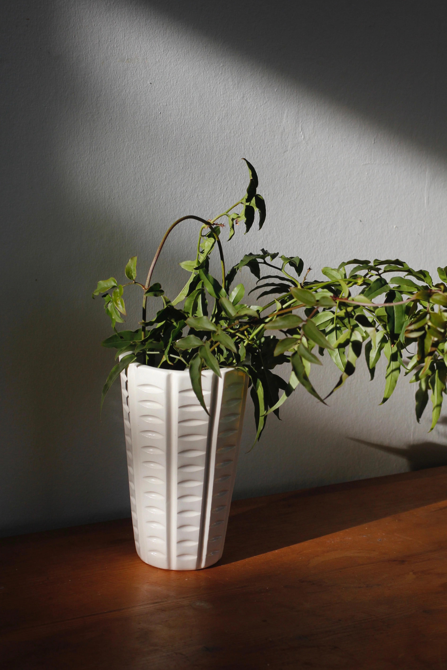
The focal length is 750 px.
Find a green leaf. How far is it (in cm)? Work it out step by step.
Location: (258, 406)
Endpoints: (252, 447), (256, 377)
Apparent size = √((256 − 252)² + (447 − 377)²) = 70 px
Real size ≈ 7.5 cm
Depth = focal length × real size / apparent size = 750 × 7.5 / 70 = 80.4 cm
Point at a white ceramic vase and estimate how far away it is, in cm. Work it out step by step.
Location: (181, 461)
Endpoints: (179, 568), (181, 371)
Apparent size = √((181 − 179)² + (568 − 371)²) = 197 px
Real size ≈ 21.5 cm
Depth = focal length × real size / apparent size = 750 × 21.5 / 197 = 81.9 cm
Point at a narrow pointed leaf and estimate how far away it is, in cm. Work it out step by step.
Location: (350, 360)
Endpoints: (325, 399), (360, 334)
Apparent size = √((360 − 325)² + (399 − 334)²) = 74 px
Real size ≈ 6.9 cm
Depth = focal length × real size / apparent size = 750 × 6.9 / 74 = 69.9 cm
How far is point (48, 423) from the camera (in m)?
0.934
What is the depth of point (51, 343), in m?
0.925
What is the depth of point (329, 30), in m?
1.047
